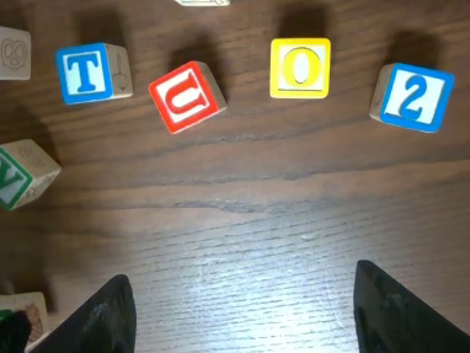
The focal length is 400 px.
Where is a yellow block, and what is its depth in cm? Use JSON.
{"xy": [300, 54], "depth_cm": 20.0}
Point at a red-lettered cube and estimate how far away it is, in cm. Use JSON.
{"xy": [185, 91], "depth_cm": 21.3}
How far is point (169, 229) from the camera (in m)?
0.26
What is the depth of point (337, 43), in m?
0.23
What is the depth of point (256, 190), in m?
0.25
